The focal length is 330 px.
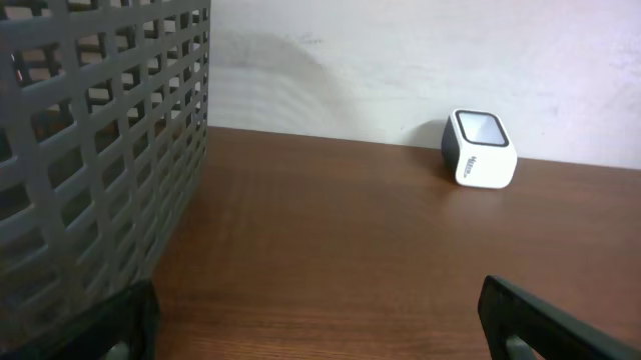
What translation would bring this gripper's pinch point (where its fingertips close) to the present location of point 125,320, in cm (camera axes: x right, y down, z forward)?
(-4.8, 0.1, -1.4)

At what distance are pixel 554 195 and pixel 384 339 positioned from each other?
1.398 feet

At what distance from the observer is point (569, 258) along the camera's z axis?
1.297ft

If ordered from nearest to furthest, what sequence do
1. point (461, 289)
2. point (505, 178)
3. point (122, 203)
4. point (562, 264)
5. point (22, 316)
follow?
point (22, 316) → point (122, 203) → point (461, 289) → point (562, 264) → point (505, 178)

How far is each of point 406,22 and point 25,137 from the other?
53.9 cm

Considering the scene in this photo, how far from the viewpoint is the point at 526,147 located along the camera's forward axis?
63.3 centimetres

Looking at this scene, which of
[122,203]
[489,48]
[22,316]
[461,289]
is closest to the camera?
[22,316]

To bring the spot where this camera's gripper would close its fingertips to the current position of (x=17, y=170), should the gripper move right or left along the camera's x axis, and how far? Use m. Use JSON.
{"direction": "left", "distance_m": 0.122}

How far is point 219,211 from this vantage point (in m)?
0.412

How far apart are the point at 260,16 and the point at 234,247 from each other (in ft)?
1.292

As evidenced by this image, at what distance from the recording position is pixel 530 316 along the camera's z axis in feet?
0.239

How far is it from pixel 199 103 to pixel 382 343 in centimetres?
29.5

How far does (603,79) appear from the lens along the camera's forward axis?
562 millimetres

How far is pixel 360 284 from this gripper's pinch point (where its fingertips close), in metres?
0.249

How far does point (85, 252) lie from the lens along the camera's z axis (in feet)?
0.589

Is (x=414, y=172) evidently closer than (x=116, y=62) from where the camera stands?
No

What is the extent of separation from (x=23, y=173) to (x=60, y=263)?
0.053 meters

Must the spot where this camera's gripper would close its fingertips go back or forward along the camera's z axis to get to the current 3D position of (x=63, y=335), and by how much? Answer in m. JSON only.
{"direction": "back", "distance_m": 0.031}

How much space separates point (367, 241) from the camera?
1.274ft

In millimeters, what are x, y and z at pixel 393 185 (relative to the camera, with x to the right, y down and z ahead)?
(111, 7, 509)

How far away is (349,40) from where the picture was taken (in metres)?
0.553

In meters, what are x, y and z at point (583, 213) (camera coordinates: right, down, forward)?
(0.397, 0.049, 0.488)

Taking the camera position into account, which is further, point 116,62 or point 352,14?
point 352,14

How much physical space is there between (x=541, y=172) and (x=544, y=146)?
0.216ft

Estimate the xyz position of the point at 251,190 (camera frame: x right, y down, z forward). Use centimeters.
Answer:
(-9.8, 1.3, 45.9)

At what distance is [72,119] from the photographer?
158 mm

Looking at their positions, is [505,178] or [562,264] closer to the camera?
[562,264]
